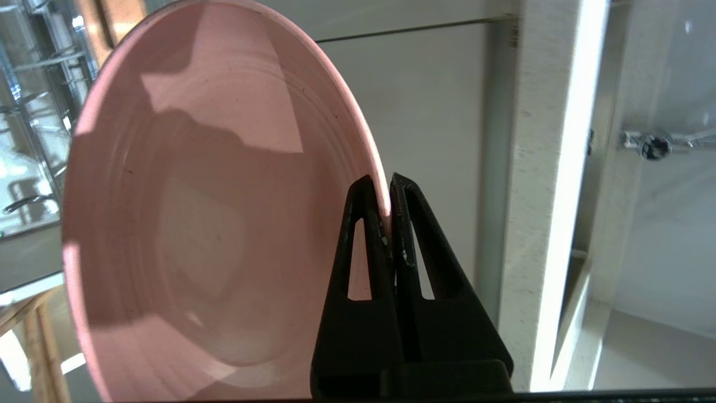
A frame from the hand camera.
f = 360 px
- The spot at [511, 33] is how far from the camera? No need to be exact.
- It's 29 centimeters away.
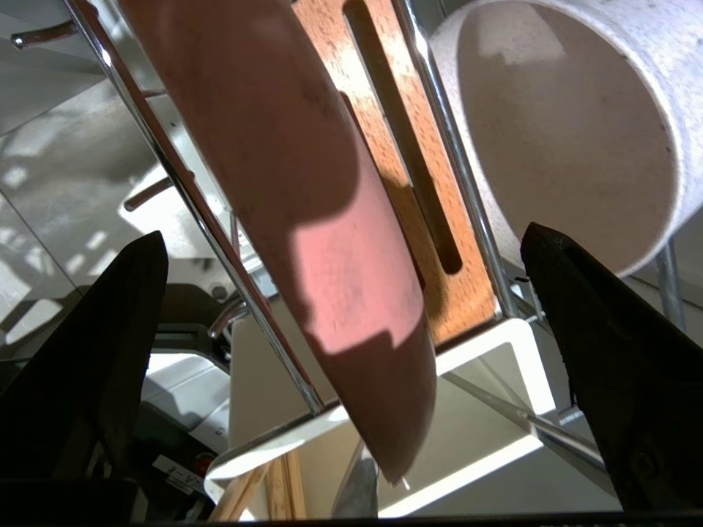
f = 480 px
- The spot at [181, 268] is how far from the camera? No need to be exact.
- It's 72 centimeters away.
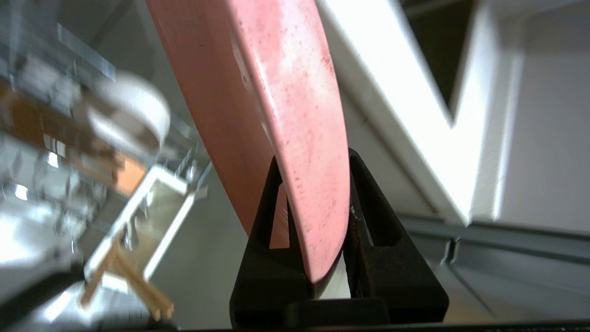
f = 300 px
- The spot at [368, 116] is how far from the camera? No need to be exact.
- It's 38 centimeters away.
